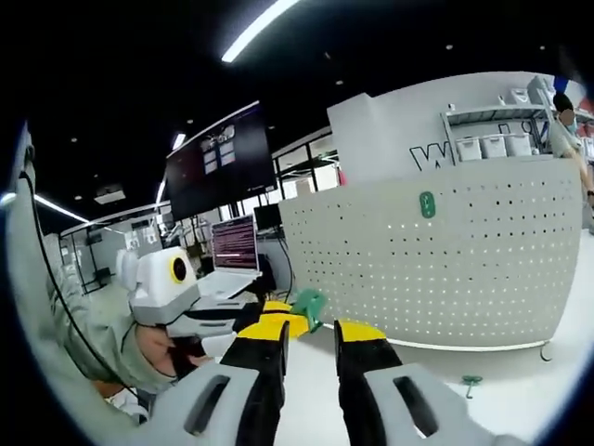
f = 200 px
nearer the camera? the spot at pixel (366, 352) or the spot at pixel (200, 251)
spot at pixel (366, 352)

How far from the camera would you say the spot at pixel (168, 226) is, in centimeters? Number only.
410

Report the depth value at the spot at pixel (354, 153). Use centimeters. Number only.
270

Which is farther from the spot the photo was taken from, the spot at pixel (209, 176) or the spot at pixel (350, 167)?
spot at pixel (350, 167)

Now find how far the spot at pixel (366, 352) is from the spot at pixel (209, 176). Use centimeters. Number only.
81

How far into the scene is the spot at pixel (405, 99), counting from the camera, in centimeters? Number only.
211

